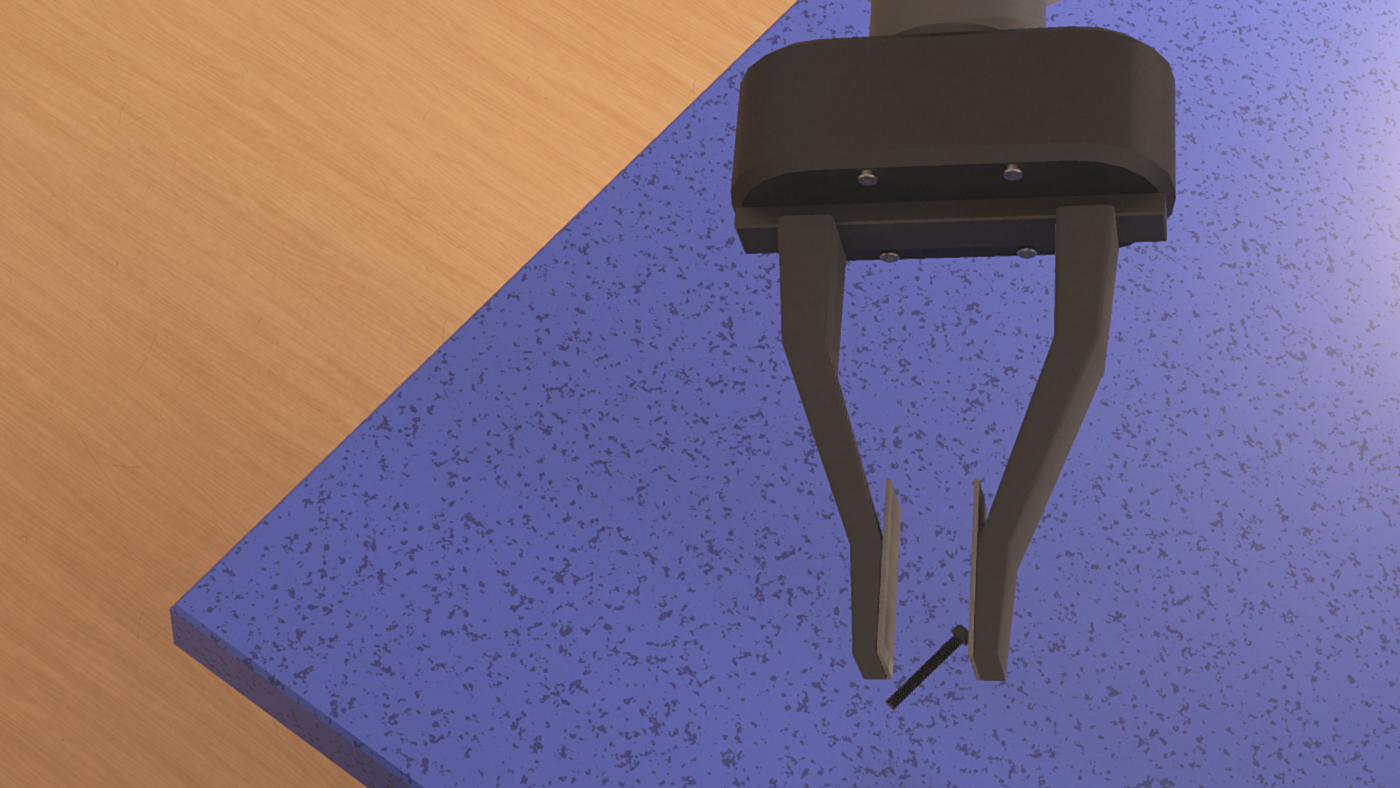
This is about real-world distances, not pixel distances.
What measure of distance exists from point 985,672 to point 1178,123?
55.9 centimetres

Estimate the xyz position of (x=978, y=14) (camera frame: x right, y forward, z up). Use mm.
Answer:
(67, 556, 91)

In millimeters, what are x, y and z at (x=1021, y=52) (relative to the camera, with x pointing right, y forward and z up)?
(75, 543, 80)

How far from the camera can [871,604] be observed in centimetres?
50.8

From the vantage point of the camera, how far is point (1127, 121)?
1.750 ft

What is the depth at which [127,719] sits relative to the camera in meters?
1.680

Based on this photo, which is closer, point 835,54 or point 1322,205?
point 835,54

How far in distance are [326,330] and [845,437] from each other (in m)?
1.415

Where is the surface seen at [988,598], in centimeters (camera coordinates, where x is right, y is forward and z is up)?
(6.3, 50.3, -4.4)

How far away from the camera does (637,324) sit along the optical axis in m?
0.916

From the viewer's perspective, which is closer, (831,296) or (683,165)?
(831,296)

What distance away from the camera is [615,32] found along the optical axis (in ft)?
6.992

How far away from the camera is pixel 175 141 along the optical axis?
6.538ft

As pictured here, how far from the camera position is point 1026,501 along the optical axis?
1.677ft

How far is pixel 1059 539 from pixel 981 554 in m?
0.383

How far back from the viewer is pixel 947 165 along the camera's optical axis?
538mm

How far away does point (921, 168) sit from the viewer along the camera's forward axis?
1.771ft

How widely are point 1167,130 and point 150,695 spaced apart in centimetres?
129.0

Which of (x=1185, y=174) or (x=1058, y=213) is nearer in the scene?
(x=1058, y=213)

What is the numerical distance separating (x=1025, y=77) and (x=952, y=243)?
0.146 ft

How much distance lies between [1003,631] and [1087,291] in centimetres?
8.2
